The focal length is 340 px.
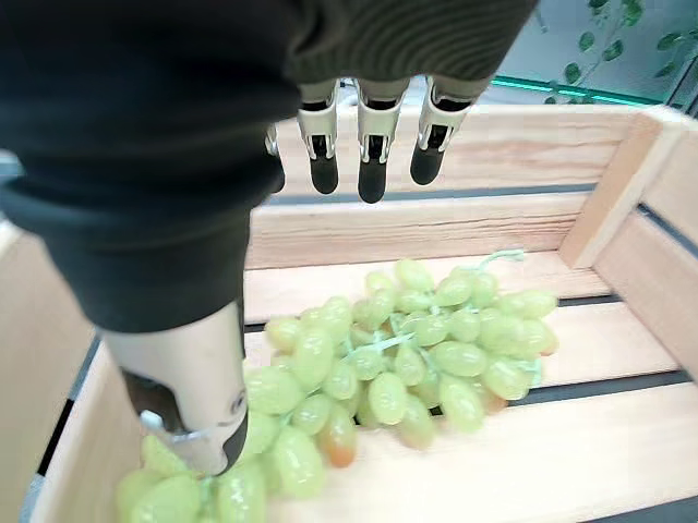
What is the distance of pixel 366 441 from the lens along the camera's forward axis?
0.23 metres

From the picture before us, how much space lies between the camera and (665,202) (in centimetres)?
27.4

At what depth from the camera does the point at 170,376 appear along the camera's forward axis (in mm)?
62

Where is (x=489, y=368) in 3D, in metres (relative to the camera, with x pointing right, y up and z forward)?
(0.101, -0.059, 0.223)

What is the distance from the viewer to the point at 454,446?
0.23m

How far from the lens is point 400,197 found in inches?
11.85

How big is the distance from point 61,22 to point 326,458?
22.7 centimetres

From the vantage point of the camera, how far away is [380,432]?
231 millimetres

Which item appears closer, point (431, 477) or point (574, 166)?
point (431, 477)

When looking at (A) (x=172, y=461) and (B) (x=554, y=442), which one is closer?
(A) (x=172, y=461)

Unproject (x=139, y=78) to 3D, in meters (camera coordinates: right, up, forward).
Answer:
(-0.022, 0.022, 0.039)

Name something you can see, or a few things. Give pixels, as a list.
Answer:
- crate [480, 460]

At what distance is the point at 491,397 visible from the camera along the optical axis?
0.23 meters

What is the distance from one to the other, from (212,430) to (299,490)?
4.77 inches

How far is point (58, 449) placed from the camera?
0.423 feet

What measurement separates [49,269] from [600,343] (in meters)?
0.37

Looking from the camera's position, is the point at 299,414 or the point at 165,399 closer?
the point at 165,399

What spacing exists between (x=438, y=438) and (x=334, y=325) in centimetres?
10.1
